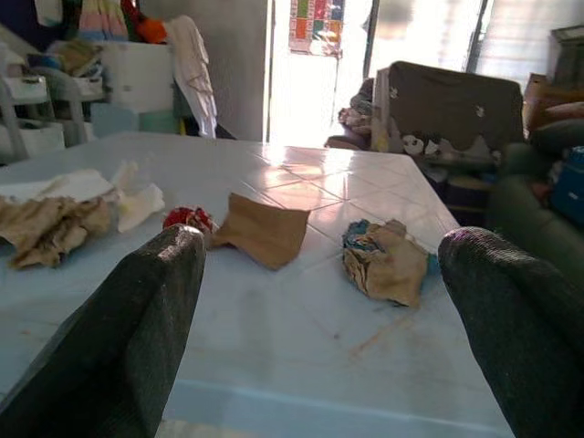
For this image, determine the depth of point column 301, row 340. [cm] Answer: 28cm
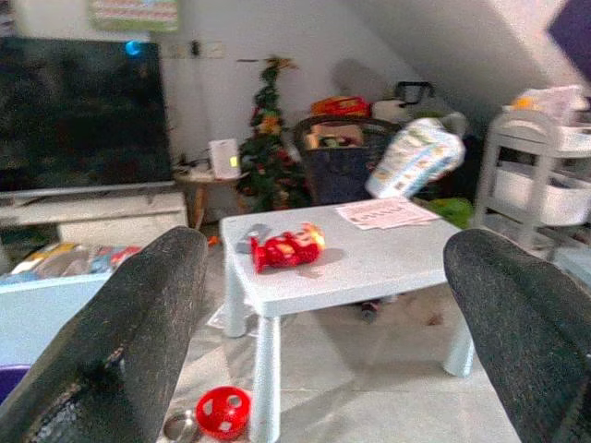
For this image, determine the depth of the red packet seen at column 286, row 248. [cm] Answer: 89cm
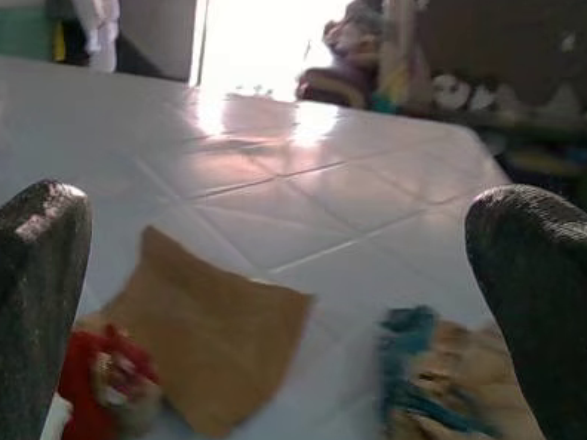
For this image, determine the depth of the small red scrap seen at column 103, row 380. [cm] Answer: 23cm
